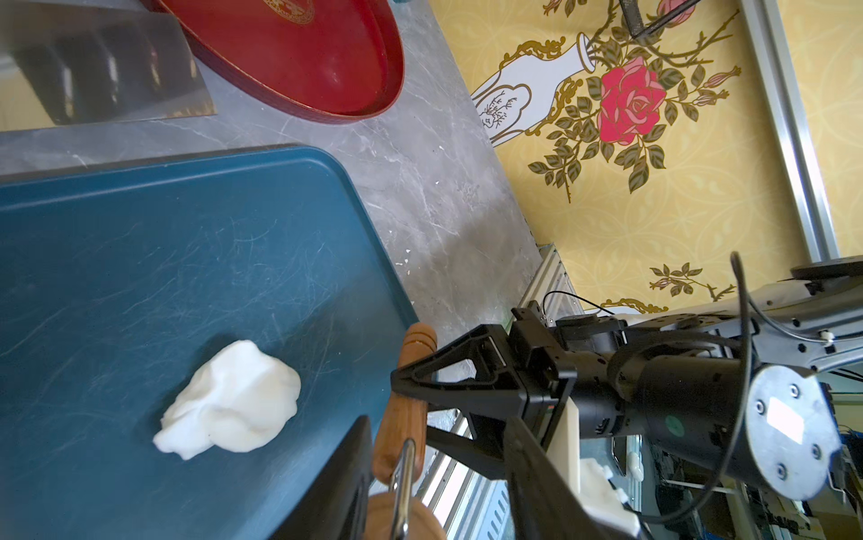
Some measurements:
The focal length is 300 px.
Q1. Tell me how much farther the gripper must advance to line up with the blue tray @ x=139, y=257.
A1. Around 10.8 cm forward.

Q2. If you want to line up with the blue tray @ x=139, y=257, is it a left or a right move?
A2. Left!

